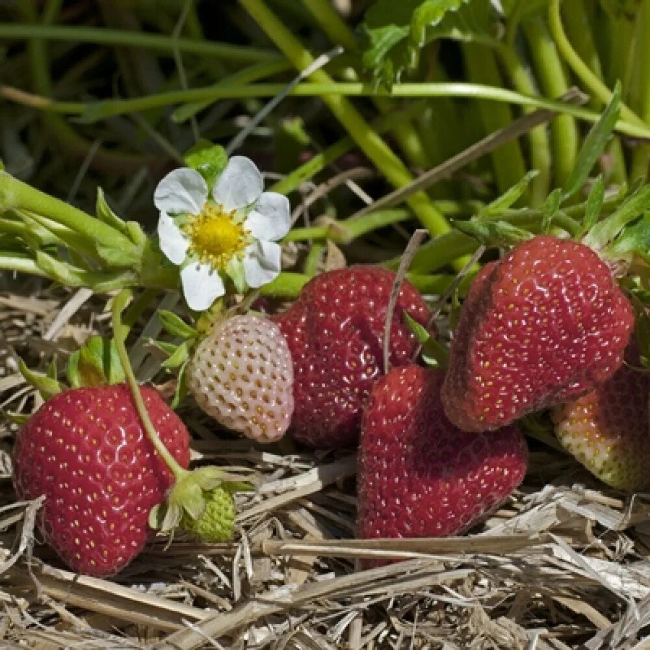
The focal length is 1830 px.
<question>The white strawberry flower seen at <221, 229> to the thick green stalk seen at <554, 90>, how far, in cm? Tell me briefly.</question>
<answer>Roughly 8.7 cm.</answer>
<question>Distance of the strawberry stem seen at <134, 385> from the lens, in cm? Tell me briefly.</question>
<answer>About 32.8 cm from the camera.</answer>
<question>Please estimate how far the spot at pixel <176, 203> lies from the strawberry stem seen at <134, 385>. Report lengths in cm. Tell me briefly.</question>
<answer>roughly 3.7 cm</answer>
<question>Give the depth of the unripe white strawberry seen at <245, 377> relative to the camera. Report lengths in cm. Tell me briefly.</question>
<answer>The camera is 33.8 cm from the unripe white strawberry seen at <245, 377>.</answer>
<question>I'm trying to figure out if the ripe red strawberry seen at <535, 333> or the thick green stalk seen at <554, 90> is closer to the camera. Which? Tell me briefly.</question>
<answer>Going with the ripe red strawberry.</answer>
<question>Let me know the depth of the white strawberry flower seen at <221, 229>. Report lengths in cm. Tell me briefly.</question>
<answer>Roughly 34.3 cm from the viewpoint.</answer>
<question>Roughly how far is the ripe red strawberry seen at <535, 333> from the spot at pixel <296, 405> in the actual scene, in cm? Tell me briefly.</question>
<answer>Best guess: 5.5 cm.</answer>
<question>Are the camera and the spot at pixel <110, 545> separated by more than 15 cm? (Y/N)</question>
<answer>Y</answer>
